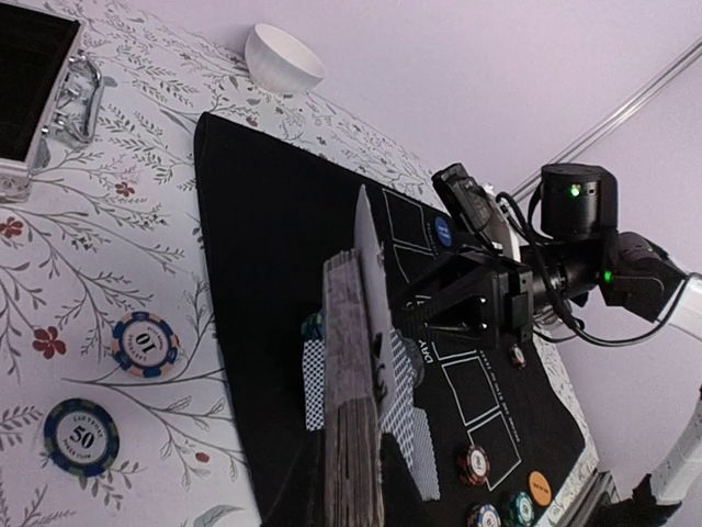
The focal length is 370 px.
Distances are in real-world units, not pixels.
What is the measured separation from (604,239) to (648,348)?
1.926ft

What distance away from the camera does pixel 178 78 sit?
13.69 inches

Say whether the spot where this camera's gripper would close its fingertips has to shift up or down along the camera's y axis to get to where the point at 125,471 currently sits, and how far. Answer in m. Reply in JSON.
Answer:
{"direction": "down", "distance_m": 0.053}

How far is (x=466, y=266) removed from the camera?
1.012ft

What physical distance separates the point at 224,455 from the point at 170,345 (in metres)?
0.071

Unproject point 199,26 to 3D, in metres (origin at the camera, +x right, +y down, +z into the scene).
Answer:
(-0.206, -0.322, 0.425)

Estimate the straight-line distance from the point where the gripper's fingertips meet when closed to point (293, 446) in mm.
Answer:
141

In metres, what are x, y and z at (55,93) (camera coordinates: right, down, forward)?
(-0.203, -0.114, 0.187)

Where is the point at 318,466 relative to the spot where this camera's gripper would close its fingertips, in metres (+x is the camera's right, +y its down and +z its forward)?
(-0.006, -0.010, -0.026)

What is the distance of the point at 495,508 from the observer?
28.1cm

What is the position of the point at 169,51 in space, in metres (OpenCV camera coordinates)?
(-0.212, -0.246, 0.364)

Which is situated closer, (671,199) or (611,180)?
(611,180)

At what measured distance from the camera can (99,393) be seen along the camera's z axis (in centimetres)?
15.5

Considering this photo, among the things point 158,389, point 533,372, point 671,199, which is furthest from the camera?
point 671,199

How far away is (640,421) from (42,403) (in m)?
0.952

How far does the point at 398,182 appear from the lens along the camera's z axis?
1.936ft

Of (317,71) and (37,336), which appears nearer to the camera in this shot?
(37,336)

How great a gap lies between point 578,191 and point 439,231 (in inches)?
11.74

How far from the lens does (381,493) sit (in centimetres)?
6.2

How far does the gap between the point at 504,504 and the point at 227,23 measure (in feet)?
2.233

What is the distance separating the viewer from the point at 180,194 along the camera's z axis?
0.882ft

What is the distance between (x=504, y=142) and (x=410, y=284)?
0.617 m

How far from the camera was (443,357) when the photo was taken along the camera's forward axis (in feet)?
1.282

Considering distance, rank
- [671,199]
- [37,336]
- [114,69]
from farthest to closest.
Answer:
[671,199], [114,69], [37,336]

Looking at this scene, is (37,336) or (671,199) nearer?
(37,336)

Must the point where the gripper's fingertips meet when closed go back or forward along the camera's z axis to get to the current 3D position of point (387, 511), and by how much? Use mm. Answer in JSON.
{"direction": "back", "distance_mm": 37}

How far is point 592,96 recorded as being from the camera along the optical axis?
2.282 feet
